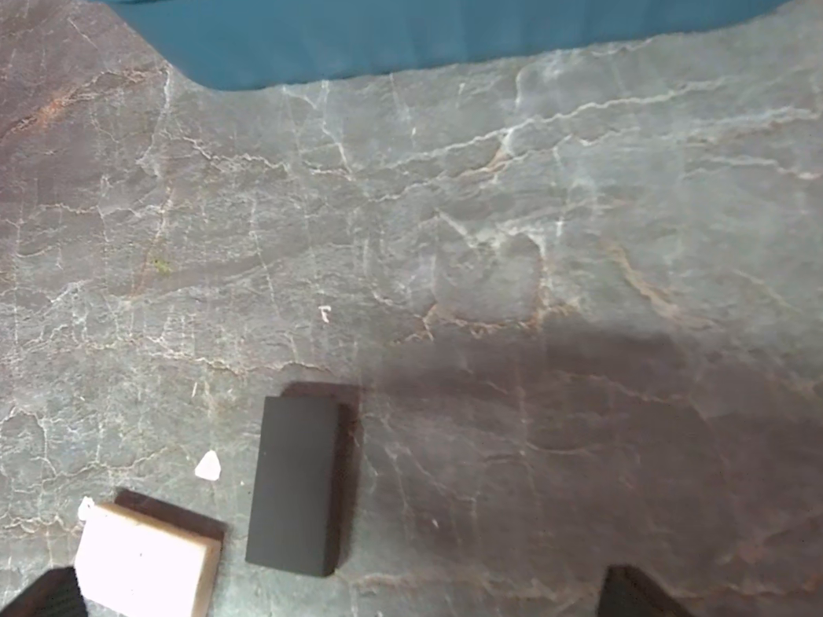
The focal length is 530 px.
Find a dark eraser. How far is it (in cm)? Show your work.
Location: (294, 510)
Edge pixels: (254, 479), (337, 488)
Size in the image = √((337 - 254)² + (488 - 479)²) = 83 px
Physical size ≈ 2.5 cm
Depth = focal length · physical size / size in the image = 530 · 2.5 / 83 = 16.0 cm
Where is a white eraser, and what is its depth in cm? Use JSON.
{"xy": [147, 569], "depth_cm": 15.8}
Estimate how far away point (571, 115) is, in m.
0.161
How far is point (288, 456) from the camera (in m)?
0.153
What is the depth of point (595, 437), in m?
0.138
